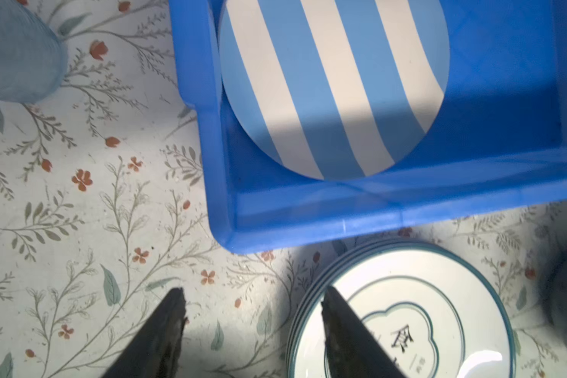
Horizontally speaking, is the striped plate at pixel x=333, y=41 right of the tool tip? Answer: Yes.
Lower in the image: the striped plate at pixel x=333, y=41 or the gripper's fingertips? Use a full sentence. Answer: In the image, the gripper's fingertips appear lower than the striped plate at pixel x=333, y=41.
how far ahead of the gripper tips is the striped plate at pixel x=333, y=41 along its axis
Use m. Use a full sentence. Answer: The remaining forward travel before the fingers are even with the striped plate at pixel x=333, y=41 is 0.184 m.
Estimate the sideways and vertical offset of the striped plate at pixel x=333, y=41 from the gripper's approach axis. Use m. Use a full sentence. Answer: To line the gripper up with the striped plate at pixel x=333, y=41 in its own frame, it should move 0.076 m to the right and 0.070 m up.
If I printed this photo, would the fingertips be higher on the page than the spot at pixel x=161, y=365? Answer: Yes.
